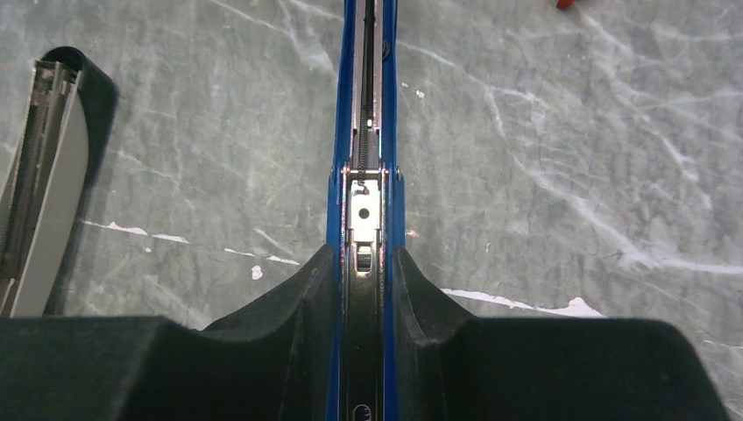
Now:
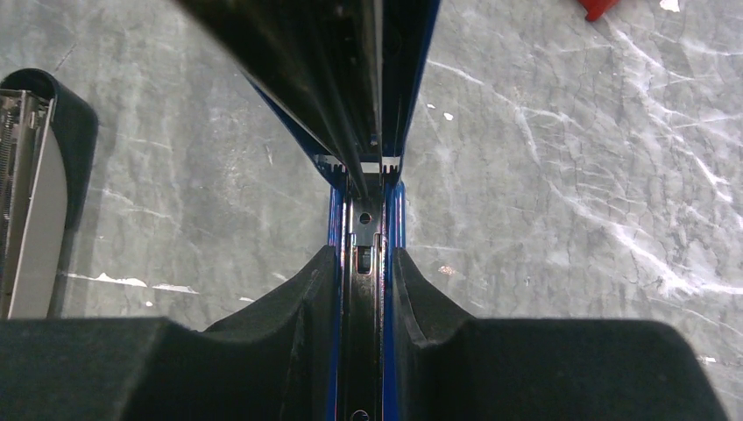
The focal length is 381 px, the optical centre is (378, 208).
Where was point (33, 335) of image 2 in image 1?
on the gripper
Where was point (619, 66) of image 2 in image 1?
[588, 50]
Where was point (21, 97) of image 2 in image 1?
[55, 68]
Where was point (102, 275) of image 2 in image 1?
[112, 224]
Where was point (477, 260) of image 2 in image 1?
[440, 226]
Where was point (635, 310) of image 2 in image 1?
[593, 281]
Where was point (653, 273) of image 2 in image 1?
[613, 246]
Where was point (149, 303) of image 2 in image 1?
[148, 250]
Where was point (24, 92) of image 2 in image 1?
[57, 64]
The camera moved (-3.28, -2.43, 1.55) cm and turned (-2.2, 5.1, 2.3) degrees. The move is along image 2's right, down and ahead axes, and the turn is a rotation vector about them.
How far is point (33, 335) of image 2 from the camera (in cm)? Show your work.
Same point in image 1: it moves with the camera, so can't triangulate
Depth by eye ≈ 3.3 cm
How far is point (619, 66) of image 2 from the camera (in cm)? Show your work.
Same point in image 1: (588, 50)
Lens distortion: small
Without the rotation = (588, 50) rotated by (2.2, -5.1, -2.3) degrees = (542, 32)
Shift in x = 542 - 619 = -77 px
Pixels from centre = 542 - 378 = 164 px
Depth = (focal length · move right - pixels from centre · move ahead) / shift = (381 · (-3.28) - 164 · 1.55) / (-77) = (-1249.68 - 254.2) / (-77) = -1503.88 / (-77) = 19.5 cm
